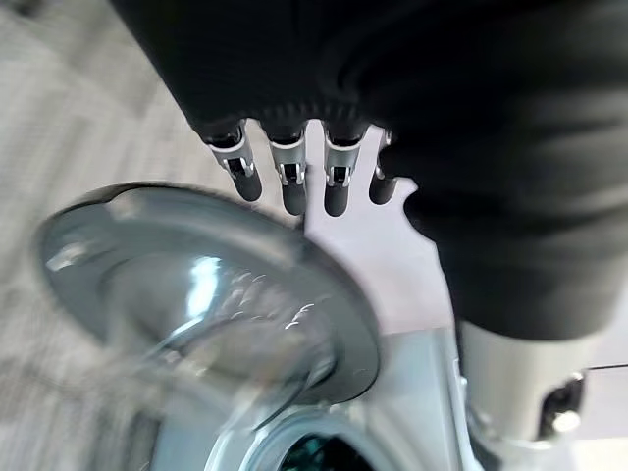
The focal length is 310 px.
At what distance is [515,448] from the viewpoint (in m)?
0.16

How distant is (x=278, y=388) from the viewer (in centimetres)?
45.1

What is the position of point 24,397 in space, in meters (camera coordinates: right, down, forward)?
(-0.499, 0.241, 0.507)

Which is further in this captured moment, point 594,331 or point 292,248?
point 292,248

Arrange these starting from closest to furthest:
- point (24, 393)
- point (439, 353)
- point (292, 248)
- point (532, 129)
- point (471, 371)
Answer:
point (532, 129) < point (471, 371) < point (292, 248) < point (439, 353) < point (24, 393)

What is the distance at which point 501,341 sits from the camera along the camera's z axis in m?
0.11

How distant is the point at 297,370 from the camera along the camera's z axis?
0.42 m

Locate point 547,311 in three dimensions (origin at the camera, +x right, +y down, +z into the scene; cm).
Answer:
(6.8, 1.7, 9.3)

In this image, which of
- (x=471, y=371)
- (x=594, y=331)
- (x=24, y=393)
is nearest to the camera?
(x=594, y=331)

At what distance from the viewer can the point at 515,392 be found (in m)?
0.13

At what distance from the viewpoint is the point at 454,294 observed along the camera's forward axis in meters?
0.11

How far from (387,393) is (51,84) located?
2.995ft

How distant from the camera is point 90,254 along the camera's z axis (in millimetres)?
280

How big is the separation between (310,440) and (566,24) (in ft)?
1.95

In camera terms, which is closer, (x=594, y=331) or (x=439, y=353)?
(x=594, y=331)

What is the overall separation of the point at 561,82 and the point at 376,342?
313 mm

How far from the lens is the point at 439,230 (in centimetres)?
9.2

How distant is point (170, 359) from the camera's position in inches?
15.47

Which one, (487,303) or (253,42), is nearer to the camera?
(253,42)

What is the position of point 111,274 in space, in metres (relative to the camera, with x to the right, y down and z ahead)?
(-0.207, 0.020, 0.302)

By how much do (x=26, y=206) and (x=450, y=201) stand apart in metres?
0.77

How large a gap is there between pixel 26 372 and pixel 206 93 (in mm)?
688

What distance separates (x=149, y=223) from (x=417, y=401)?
39.9cm
